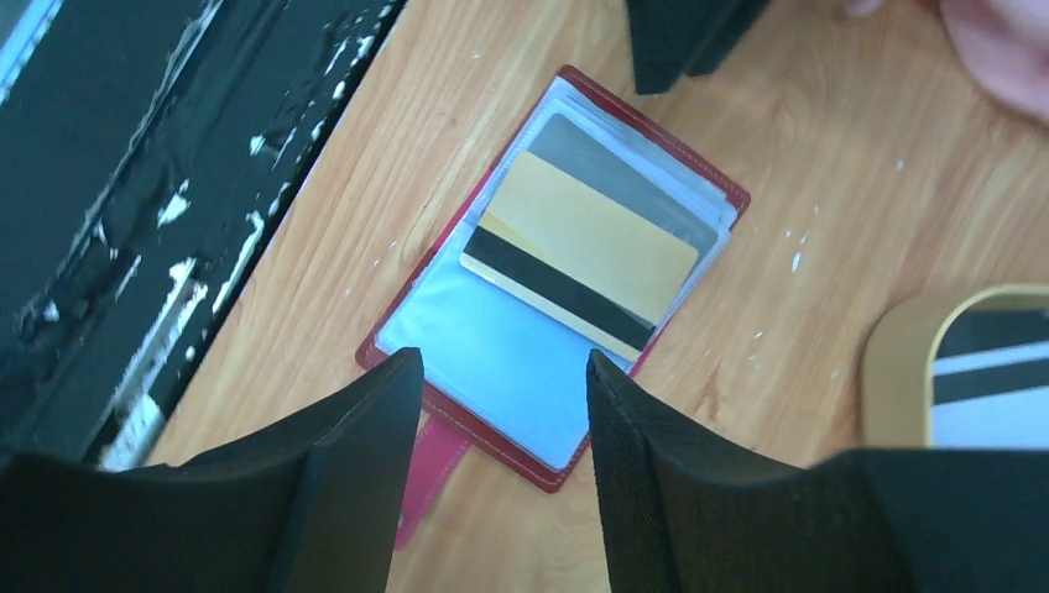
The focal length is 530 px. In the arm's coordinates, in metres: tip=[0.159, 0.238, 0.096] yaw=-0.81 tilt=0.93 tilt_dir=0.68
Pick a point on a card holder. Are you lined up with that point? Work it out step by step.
Card holder: at (504, 332)
Spot straight below the gripper: (486, 351)
Error right in the image ≈ 0.008 m
Error up in the image ≈ 0.008 m
Image right, in the arm's axes = (cos(yaw), sin(yaw)) = (cos(-0.81), sin(-0.81)) = (0.689, -0.724)
Image up, in the arm's axes = (-sin(yaw), cos(yaw)) = (0.724, 0.689)
Move = error right * image right + error up * image up = 0.008 * (0.689, -0.724) + 0.008 * (0.724, 0.689) = (0.011, 0.000) m
New position = tip + move = (0.159, 0.238) + (0.011, 0.000) = (0.170, 0.238) m
Length of the move = sqrt(0.011^2 + 0.000^2) = 0.011 m
Lined up (within 0.02 m)? 0.011 < 0.02, so yes
